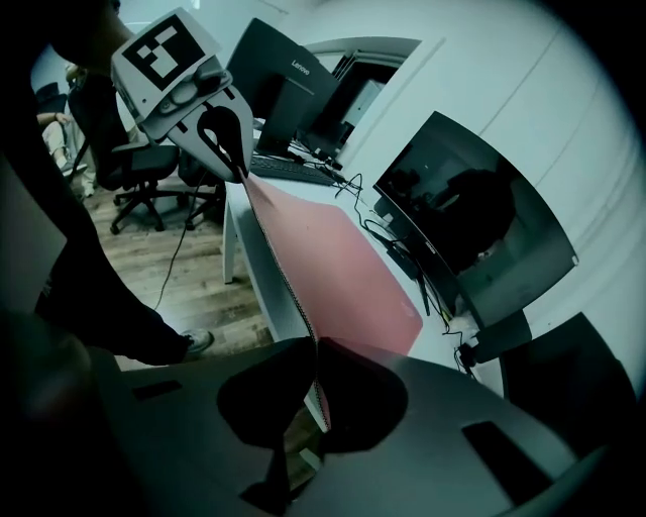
depth at the point at <221, 213> ... 1.201 metres
deeper of the point at <261, 165> and the point at <409, 139> ... the point at <409, 139>
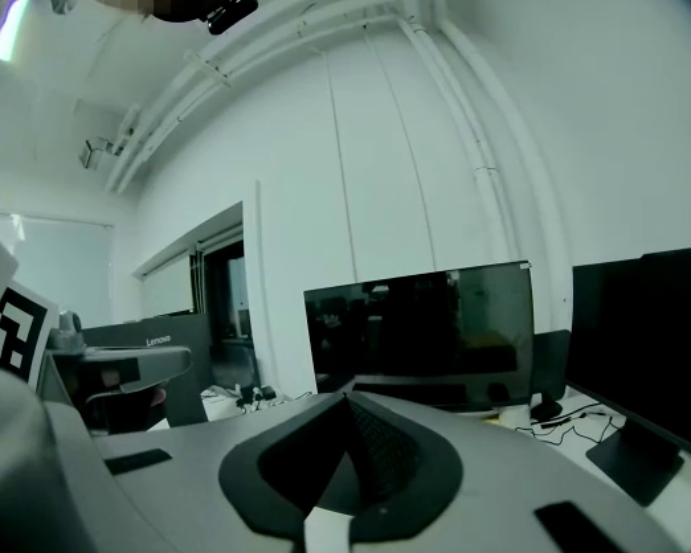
depth at the point at <428, 136> ... 0.715 metres
deeper of the point at <376, 156> and the point at <174, 364> ... the point at <376, 156>
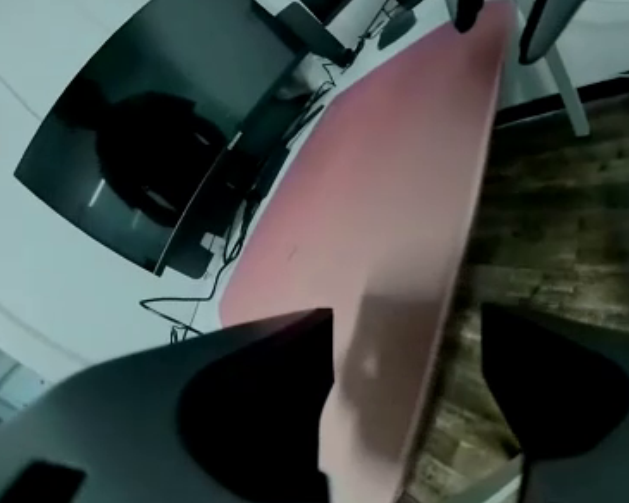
depth at the point at <609, 238> ... 0.432 metres
deeper of the point at <569, 68> and the point at <574, 33> ... the point at <569, 68>
